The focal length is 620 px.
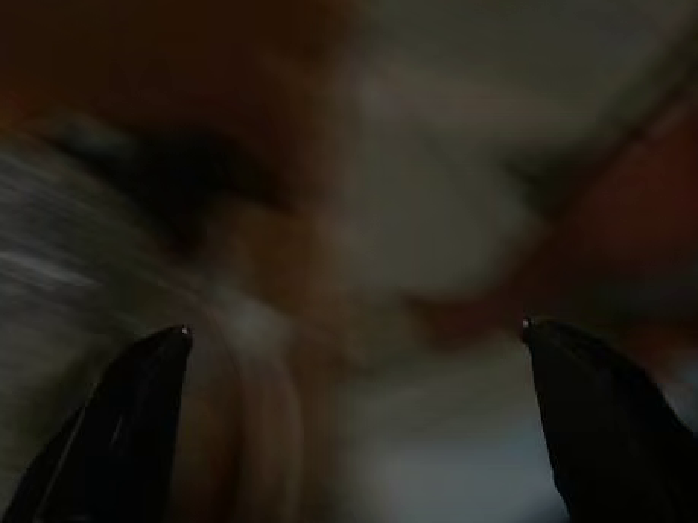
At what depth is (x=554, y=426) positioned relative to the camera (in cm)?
10.3

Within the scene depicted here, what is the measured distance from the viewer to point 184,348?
112mm

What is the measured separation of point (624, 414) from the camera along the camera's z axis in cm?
8.3

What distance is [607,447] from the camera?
0.086 metres

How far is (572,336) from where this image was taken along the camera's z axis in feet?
0.343

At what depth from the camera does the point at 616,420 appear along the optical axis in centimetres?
8.3

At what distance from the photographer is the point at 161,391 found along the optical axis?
0.298 feet

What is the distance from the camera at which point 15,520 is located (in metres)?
0.067
